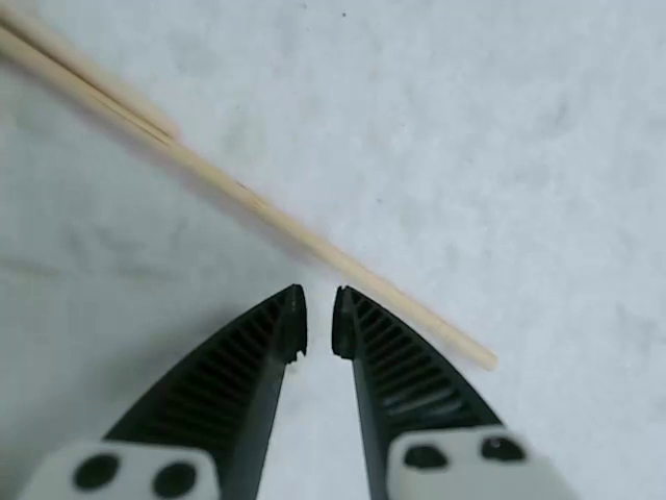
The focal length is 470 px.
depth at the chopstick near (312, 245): 15.9 cm.
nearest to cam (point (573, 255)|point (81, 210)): Point (81, 210).
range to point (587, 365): 19.2 cm.
